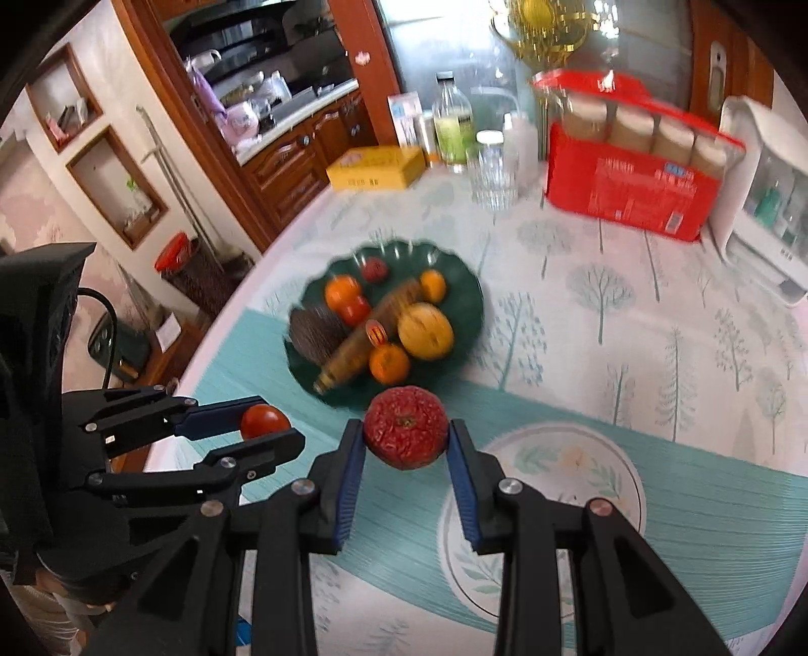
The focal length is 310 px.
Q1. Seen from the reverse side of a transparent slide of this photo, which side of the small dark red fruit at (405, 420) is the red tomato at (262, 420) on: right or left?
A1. right

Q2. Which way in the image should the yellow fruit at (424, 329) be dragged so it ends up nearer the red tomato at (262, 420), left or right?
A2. left

